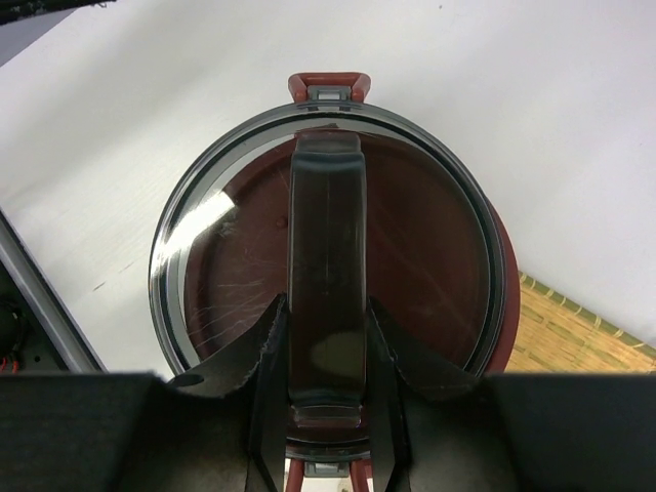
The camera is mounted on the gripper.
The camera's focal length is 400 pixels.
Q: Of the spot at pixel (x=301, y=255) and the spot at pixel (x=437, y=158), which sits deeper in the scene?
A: The spot at pixel (x=437, y=158), by depth.
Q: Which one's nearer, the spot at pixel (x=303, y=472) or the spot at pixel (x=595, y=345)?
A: The spot at pixel (x=303, y=472) is closer to the camera.
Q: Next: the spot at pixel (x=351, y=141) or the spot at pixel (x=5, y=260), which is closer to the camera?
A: Should be the spot at pixel (x=351, y=141).
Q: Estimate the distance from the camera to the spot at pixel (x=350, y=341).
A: Depth: 4.6 inches.
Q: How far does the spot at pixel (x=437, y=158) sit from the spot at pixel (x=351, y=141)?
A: Looks like 1.7 inches.
